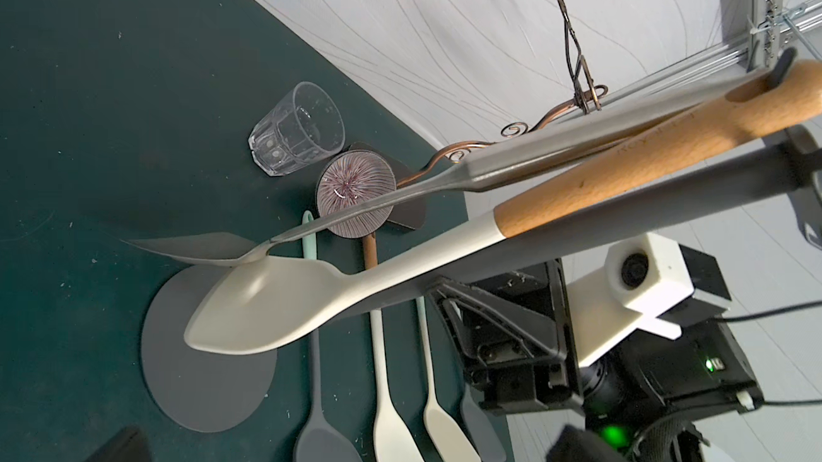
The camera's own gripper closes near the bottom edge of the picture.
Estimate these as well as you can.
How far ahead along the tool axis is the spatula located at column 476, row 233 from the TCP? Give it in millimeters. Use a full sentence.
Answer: The remaining forward travel before the fingers are even with the spatula located at column 476, row 233 is 117 mm.
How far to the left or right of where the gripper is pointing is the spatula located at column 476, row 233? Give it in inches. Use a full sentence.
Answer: With respect to the gripper tips, the lateral displacement of the spatula located at column 476, row 233 is 2.3 in right.
